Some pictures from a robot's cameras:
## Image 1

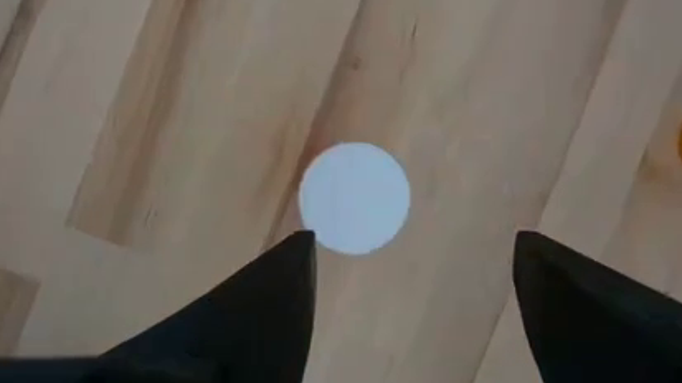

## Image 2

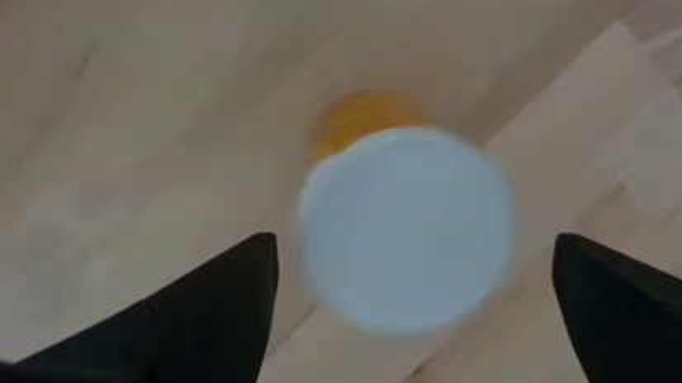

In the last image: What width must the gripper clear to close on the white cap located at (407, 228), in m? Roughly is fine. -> It's about 0.05 meters across.
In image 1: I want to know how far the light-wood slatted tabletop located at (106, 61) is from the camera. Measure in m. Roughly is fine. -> 0.25 meters from the camera.
